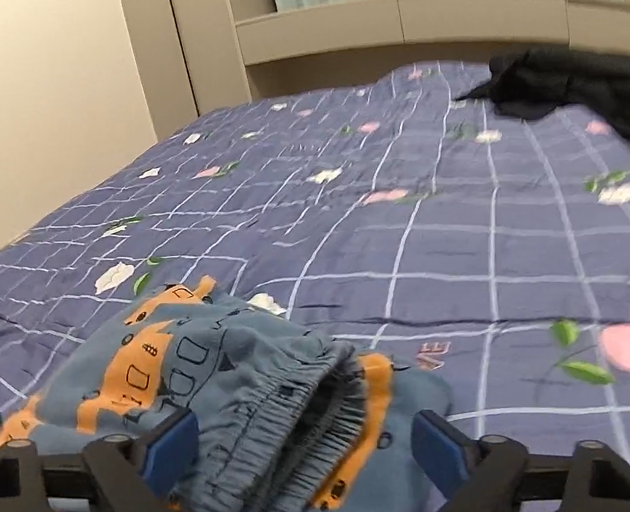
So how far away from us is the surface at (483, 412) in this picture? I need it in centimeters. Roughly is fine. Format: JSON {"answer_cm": 19}
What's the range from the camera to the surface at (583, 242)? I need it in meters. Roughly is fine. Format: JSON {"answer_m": 0.31}
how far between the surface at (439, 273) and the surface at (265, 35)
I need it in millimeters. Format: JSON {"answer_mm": 1781}
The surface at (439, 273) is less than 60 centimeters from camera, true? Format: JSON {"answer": true}
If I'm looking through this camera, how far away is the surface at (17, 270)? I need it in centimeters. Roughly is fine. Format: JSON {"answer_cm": 51}
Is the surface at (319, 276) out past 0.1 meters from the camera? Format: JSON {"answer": true}
